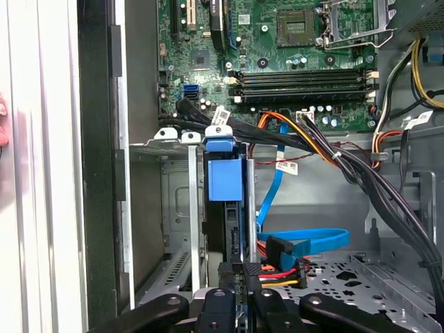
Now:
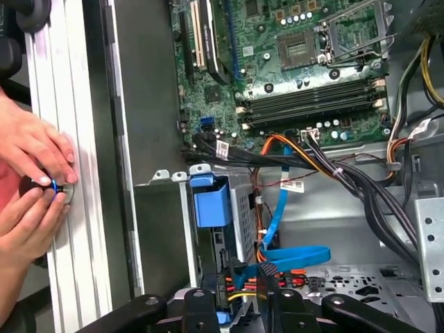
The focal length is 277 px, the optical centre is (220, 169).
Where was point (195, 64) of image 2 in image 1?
[183, 21]
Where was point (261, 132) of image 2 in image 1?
[253, 109]
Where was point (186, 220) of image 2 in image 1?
[194, 190]
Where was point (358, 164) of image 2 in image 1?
hidden
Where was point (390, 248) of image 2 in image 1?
[397, 231]
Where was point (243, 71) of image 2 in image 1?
[238, 39]
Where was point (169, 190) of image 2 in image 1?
[145, 161]
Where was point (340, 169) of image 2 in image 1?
[339, 153]
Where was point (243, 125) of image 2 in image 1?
[236, 97]
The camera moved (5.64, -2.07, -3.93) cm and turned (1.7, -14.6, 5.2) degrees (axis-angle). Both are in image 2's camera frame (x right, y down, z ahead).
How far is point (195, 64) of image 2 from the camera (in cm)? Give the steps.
In image 1: (183, 21)
Lens distortion: small
Without the rotation = (183, 21) rotated by (-1.7, 14.6, -5.2) degrees = (241, 33)
Shift in x = 241 - 195 = 46 px
Pixels from centre = 241 - 220 = 21 px
Depth = (focal length * move right - pixels from centre * move ahead) / shift = (277 * 5.64 - 21 * (-3.93)) / 46 = (1562.28 - (-82.53)) / 46 = 1644.81 / 46 = 35.8 cm
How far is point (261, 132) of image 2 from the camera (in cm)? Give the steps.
In image 1: (253, 109)
Lens distortion: small
Without the rotation = (253, 109) rotated by (-1.7, 14.6, -5.2) degrees = (322, 108)
Shift in x = 322 - 261 = 61 px
Pixels from centre = 322 - 220 = 102 px
Depth = (focal length * move right - pixels from centre * move ahead) / shift = (277 * 5.64 - 102 * (-3.93)) / 61 = (1562.28 - (-400.86)) / 61 = 1963.14 / 61 = 32.2 cm
